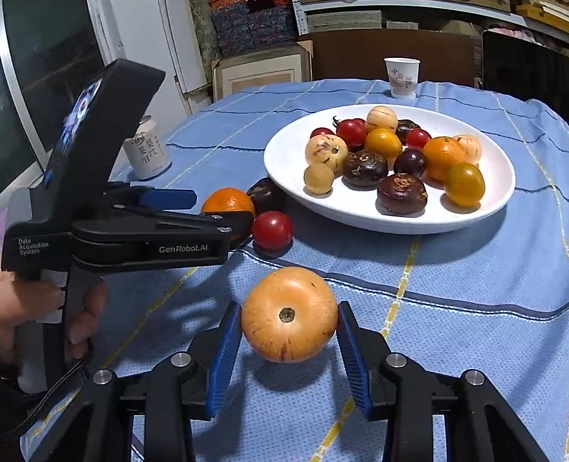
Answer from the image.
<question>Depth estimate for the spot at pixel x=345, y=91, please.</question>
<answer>The distance between the lens and the spot at pixel x=345, y=91 is 21.7 in.</answer>
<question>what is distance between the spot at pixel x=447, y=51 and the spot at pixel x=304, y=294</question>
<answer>A straight line from the spot at pixel x=447, y=51 to the spot at pixel x=304, y=294 would be 54.3 in long.</answer>
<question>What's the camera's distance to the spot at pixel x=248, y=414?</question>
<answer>From where the picture was taken, the spot at pixel x=248, y=414 is about 4.8 in away.</answer>
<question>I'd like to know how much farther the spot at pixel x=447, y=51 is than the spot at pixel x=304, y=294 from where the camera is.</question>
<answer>The distance from the camera to the spot at pixel x=447, y=51 minus the distance to the spot at pixel x=304, y=294 comes out to 30.6 in.</answer>
